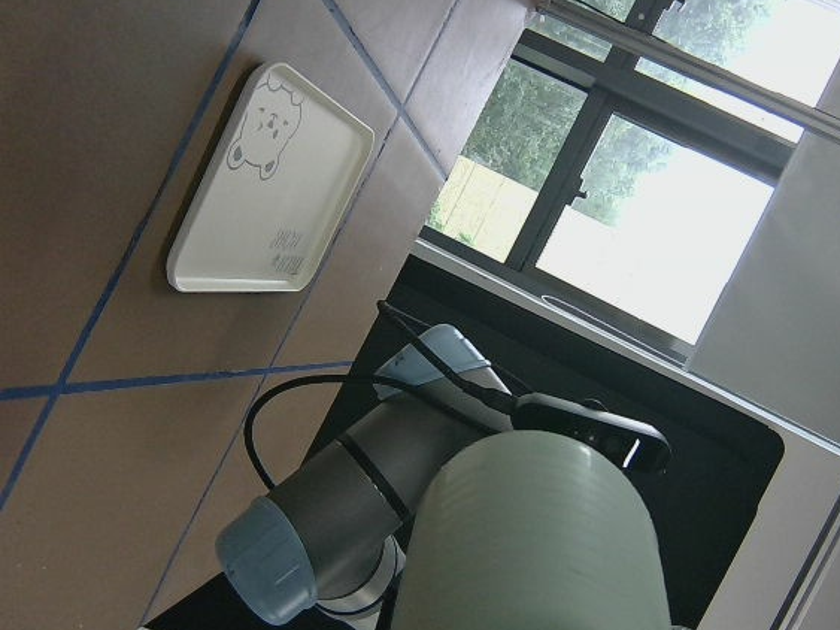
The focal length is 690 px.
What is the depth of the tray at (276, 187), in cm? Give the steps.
True span ≈ 22.0 cm
Opposite edges: (230, 290), (320, 92)
Span in the image = √((320 − 230)² + (290 − 92)²) = 217 px
Distance = focal length × true span ÷ span in the image = 690 × 22.0 ÷ 217 = 70.0 cm
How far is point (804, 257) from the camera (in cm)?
237.3
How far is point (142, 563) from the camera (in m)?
0.852
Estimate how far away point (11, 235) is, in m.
0.425
